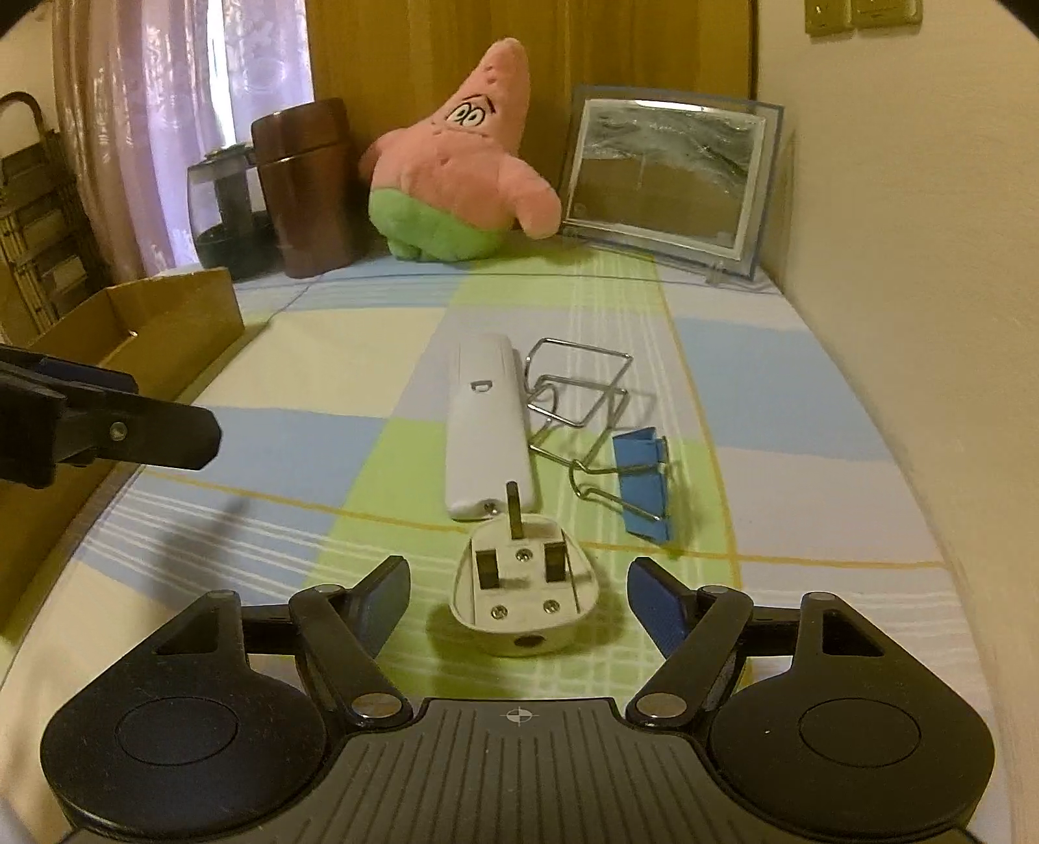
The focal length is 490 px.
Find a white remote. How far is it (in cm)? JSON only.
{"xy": [488, 455], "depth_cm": 22.4}
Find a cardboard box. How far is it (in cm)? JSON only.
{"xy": [153, 329], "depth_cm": 27.4}
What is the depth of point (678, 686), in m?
0.062
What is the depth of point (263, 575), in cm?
18.5
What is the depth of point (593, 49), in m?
0.376
